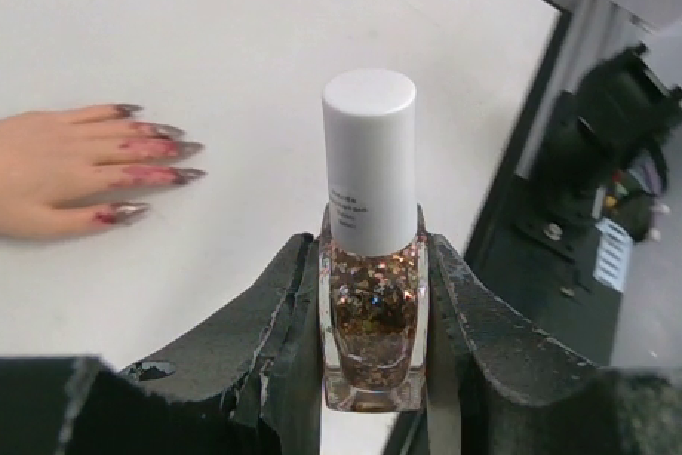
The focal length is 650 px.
1. What would the white cap measure tip to tip? Reply in plain English.
The overall length of the white cap works out to 3.3 cm.
2. Tell me the distance between the white cap located at 368,97 and the bottle located at 372,242. Reply in plain English.
The direct distance between the white cap located at 368,97 and the bottle located at 372,242 works out to 2.7 cm.
3. Could you estimate how far the white cap is from the camera? Reply in plain English.
The estimated depth of the white cap from the camera is 10.3 cm.
4. Any idea how wide the white cap is? Reply in plain English.
The width across the white cap works out to 1.5 cm.
5. Could you tell me the width of the bottle? Reply in plain English.
The bottle is roughly 2.0 cm across.
